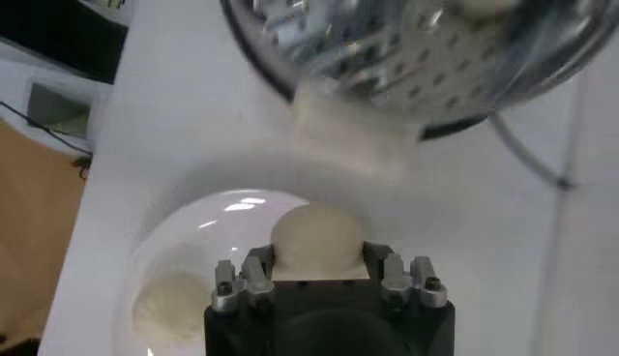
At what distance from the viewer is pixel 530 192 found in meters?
0.418

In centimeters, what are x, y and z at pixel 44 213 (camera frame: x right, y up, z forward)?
(-93.5, -10.3, 110.0)

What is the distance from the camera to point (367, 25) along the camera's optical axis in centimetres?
26.8

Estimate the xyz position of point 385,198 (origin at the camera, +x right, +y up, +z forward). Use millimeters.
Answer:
(94, -19, 406)

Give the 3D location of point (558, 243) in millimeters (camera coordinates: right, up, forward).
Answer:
(321, -77, 410)

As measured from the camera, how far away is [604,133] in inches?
16.65

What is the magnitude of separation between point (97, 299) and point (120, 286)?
0.050 metres

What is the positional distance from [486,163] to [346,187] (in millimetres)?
189

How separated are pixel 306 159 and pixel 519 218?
291 millimetres

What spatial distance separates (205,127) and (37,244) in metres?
1.113

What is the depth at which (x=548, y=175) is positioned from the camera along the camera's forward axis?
421 mm

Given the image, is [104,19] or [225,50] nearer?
[225,50]

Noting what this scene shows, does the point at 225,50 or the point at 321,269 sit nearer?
the point at 321,269

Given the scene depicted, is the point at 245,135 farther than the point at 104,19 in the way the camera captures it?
No

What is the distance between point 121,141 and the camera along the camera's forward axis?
0.388m

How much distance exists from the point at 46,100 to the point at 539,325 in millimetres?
1258

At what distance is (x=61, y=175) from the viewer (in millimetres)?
1109

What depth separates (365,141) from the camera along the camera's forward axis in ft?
1.337

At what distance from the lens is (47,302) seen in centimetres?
108.8

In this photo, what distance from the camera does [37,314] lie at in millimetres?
1083

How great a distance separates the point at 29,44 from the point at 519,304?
1.071 meters

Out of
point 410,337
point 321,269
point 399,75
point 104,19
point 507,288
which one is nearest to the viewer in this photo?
point 410,337

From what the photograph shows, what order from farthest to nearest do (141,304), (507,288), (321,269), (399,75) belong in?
(507,288)
(141,304)
(399,75)
(321,269)
